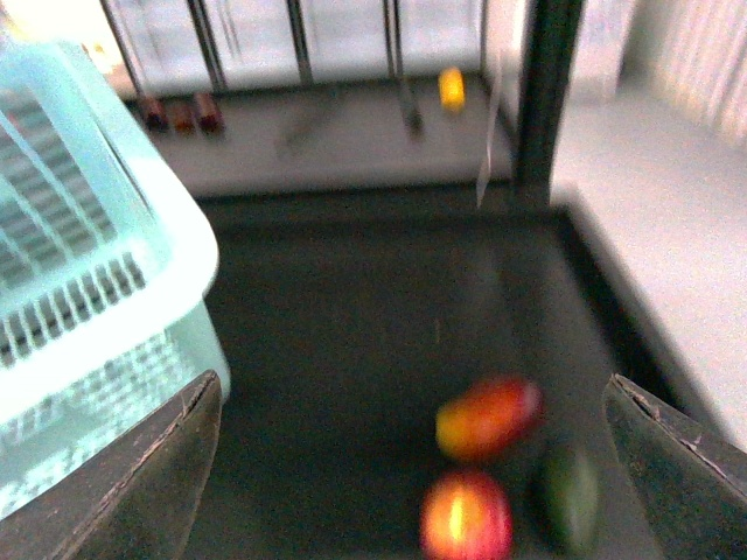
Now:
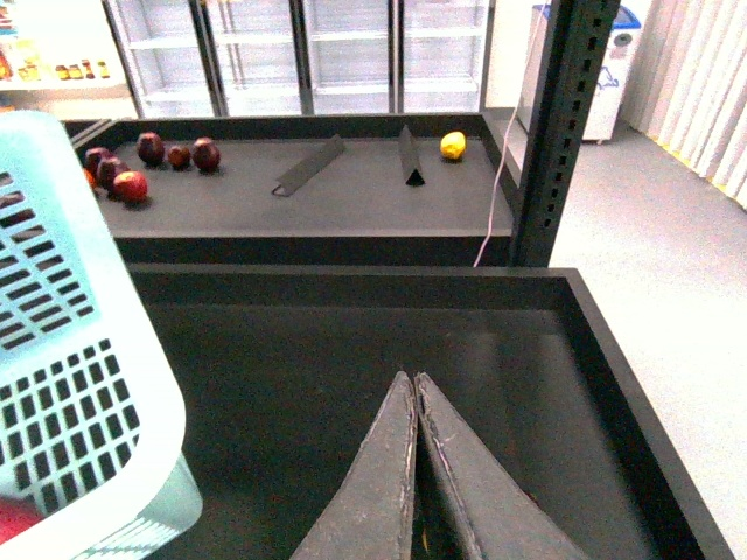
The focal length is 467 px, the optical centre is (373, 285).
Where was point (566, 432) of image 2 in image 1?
[570, 349]
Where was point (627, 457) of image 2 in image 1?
[628, 367]
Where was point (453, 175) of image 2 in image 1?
[454, 126]
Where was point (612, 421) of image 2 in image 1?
[613, 336]
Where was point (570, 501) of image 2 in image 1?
[573, 408]
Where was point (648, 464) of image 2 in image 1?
[647, 369]
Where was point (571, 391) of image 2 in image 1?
[574, 314]
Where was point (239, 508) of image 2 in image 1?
[263, 428]
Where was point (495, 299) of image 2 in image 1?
[498, 234]
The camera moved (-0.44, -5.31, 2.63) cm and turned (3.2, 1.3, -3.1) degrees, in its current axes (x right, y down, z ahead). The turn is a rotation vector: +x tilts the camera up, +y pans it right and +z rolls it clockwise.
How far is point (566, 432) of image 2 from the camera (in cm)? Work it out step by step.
Match in image 1: (570, 349)
Lens distortion: small
Corrected for the turn = (570, 349) rotated by (-3.2, -1.3, 3.1) degrees = (555, 385)
Parallax in y = 385 - 432 = -47 px
Pixels from centre = 385 - 285 = 100 px
Depth = (focal length · move down - pixels from centre · move ahead) / parallax = (467 · (-5.31) - 100 · 2.63) / (-47) = (-2479.77 - 263) / (-47) = -2742.77 / (-47) = 58.4 cm
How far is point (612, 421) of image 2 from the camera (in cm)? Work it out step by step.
Match in image 1: (613, 336)
Lens distortion: small
Corrected for the turn = (613, 336) rotated by (-3.2, -1.3, 3.1) degrees = (598, 374)
Parallax in y = 374 - 421 = -47 px
Pixels from centre = 374 - 285 = 89 px
Depth = (focal length · move down - pixels from centre · move ahead) / parallax = (467 · (-5.31) - 89 · 2.63) / (-47) = (-2479.77 - 234.07) / (-47) = -2713.84 / (-47) = 57.7 cm
